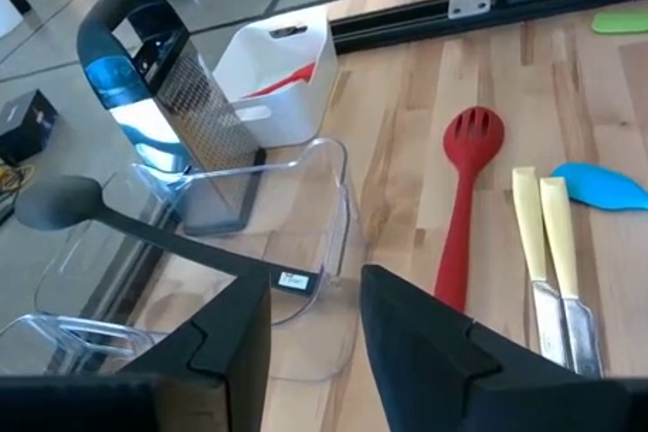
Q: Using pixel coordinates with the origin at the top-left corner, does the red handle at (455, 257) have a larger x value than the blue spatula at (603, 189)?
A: no
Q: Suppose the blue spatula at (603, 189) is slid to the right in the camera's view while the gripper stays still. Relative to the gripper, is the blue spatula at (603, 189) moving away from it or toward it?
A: away from it
